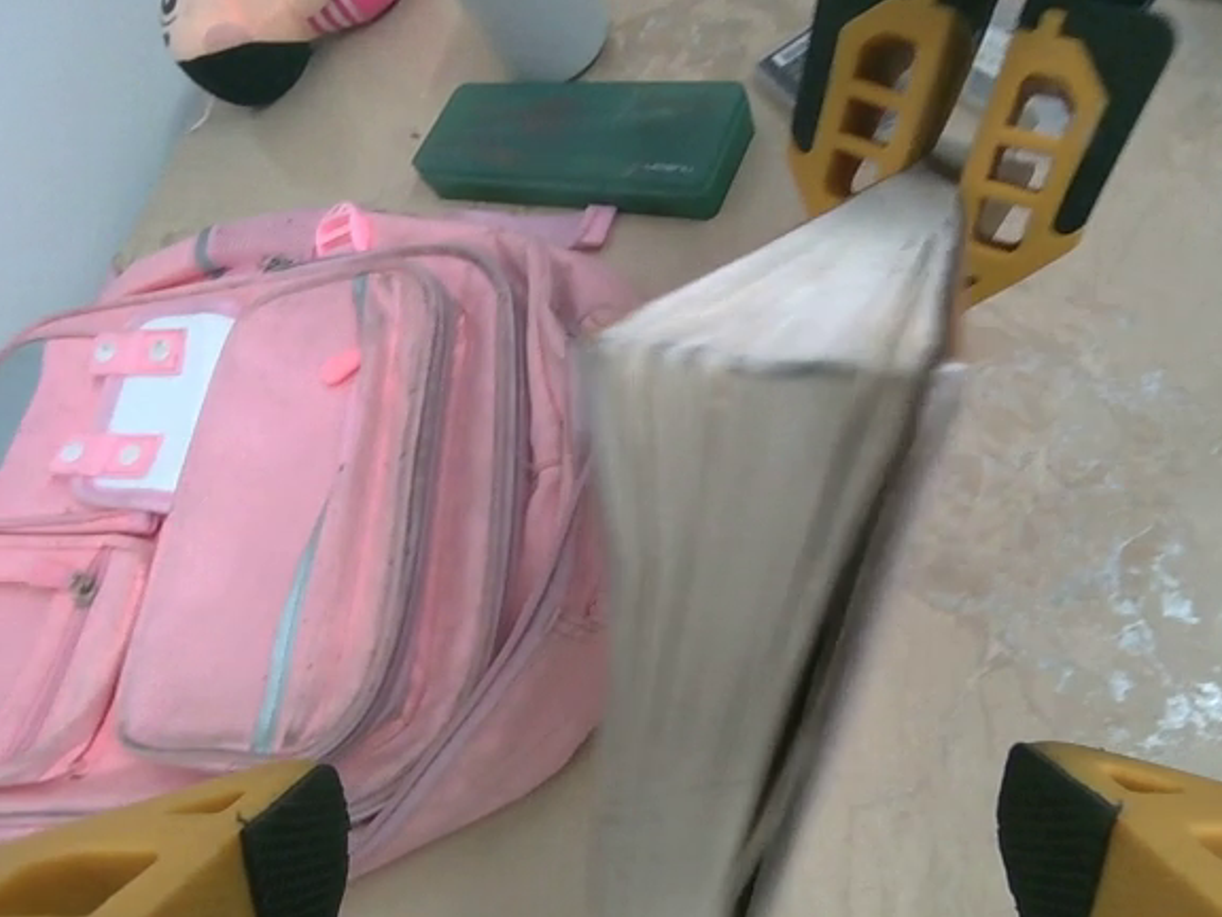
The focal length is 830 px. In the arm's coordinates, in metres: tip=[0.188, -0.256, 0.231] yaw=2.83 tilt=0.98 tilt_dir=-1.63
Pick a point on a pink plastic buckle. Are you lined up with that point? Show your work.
Pink plastic buckle: at (342, 232)
Spot straight below the gripper: (889, 869)
Offset right in the picture: about -0.245 m
Offset up in the picture: about 0.314 m
Picture right, in the arm's axes = (cos(yaw), sin(yaw)) = (cos(2.83), sin(2.83)) = (-0.952, 0.307)
Picture up, in the arm's axes = (-sin(yaw), cos(yaw)) = (-0.307, -0.952)
Move = offset right * picture right + offset up * picture up = -0.245 * (-0.952, 0.307) + 0.314 * (-0.307, -0.952) = (0.137, -0.374) m
Target = tip + move = (0.188, -0.256) + (0.137, -0.374) = (0.325, -0.630) m
Distance to move = sqrt(0.137^2 + (-0.374)^2) = 0.398 m
Lined up (within 0.02 m)? 0.398 >= 0.02, so no
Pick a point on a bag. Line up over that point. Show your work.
Bag: at (291, 514)
Spot straight below the gripper: (889, 869)
Offset right in the picture: about -0.220 m
Offset up in the picture: about 0.135 m
Picture right, in the arm's axes = (cos(yaw), sin(yaw)) = (cos(2.83), sin(2.83)) = (-0.952, 0.307)
Picture up, in the arm's axes = (-sin(yaw), cos(yaw)) = (-0.307, -0.952)
Move = offset right * picture right + offset up * picture up = -0.220 * (-0.952, 0.307) + 0.135 * (-0.307, -0.952) = (0.168, -0.196) m
Target = tip + move = (0.188, -0.256) + (0.168, -0.196) = (0.356, -0.452) m
Distance to move = sqrt(0.168^2 + (-0.196)^2) = 0.258 m
Already lined up (within 0.02 m)? 0.258 >= 0.02, so no
